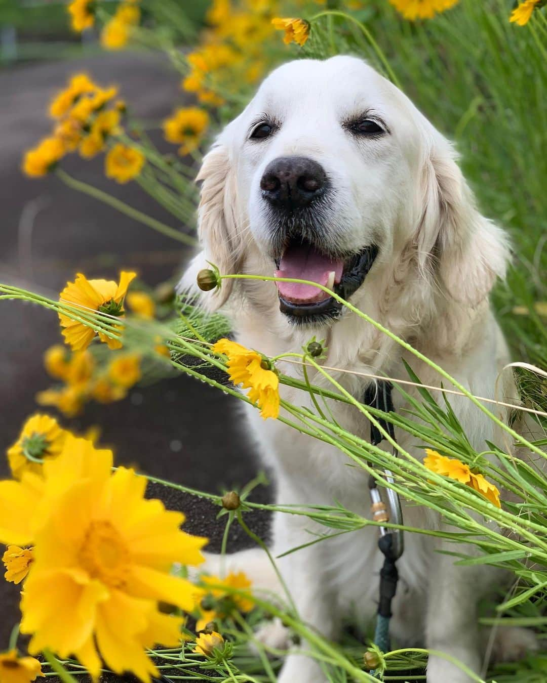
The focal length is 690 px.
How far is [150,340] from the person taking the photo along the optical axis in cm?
80

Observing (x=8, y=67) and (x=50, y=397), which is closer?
(x=50, y=397)

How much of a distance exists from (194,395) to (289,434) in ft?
5.04

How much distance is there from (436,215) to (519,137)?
1.21m

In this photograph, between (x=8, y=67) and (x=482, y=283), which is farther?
(x=8, y=67)

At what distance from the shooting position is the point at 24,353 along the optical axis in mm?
3764

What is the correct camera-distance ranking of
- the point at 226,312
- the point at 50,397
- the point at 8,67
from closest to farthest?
the point at 226,312 < the point at 50,397 < the point at 8,67

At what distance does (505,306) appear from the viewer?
2533 millimetres

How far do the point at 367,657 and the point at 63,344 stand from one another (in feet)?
10.4

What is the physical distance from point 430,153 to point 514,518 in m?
1.16

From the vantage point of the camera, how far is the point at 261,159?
177cm

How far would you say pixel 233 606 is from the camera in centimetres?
81

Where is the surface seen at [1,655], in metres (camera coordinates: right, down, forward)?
(-0.28, 0.33, 0.72)

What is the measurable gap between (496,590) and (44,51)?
10.5 meters

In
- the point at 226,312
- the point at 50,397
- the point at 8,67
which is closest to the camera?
the point at 226,312

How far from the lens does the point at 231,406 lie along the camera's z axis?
3.10 meters

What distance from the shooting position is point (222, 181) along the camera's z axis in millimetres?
2074

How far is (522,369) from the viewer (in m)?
1.49

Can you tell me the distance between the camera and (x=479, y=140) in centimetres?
296

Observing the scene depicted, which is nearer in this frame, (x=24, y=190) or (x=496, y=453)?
(x=496, y=453)

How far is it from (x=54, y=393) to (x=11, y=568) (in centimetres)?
238

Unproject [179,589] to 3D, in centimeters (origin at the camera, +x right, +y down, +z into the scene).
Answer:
(-9, 23, 65)

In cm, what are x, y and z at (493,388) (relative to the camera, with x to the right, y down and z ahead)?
(53, 11, 168)
